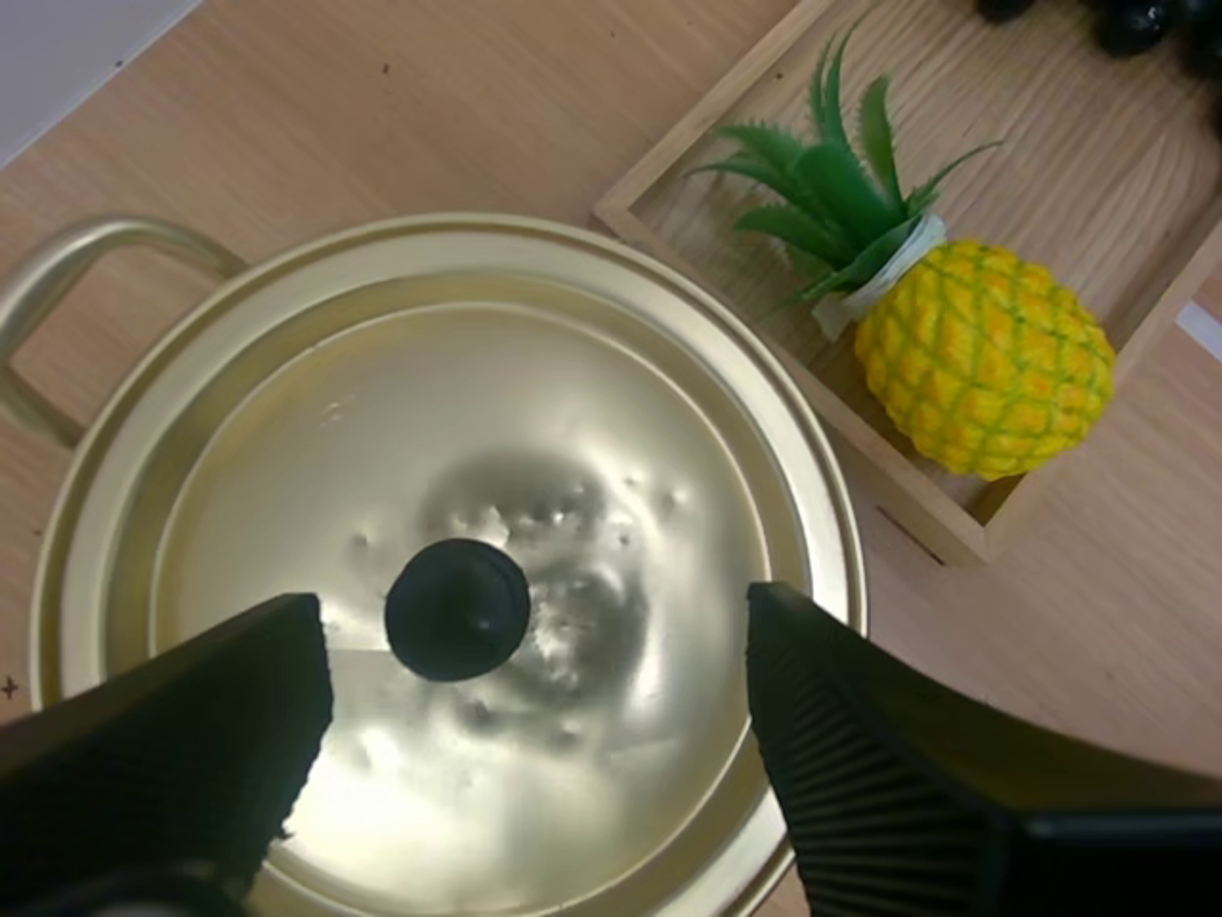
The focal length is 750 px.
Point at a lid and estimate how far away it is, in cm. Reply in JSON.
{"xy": [631, 440], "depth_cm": 16.5}
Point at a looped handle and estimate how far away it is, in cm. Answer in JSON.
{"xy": [77, 268], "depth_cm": 13.9}
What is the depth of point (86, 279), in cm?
22.6
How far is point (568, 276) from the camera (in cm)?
16.4
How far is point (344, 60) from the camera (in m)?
0.245
